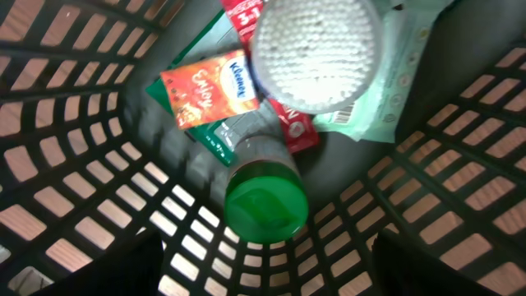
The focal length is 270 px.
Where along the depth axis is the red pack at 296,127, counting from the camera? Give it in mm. 252 millimeters.
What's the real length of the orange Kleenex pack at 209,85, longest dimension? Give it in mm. 73 millimeters.
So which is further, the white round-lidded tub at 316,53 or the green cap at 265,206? The green cap.
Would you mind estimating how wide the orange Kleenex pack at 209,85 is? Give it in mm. 50 millimeters.
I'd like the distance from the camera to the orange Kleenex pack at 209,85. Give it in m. 0.224 meters.
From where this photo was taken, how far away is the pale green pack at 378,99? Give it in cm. 23.9 centimeters.
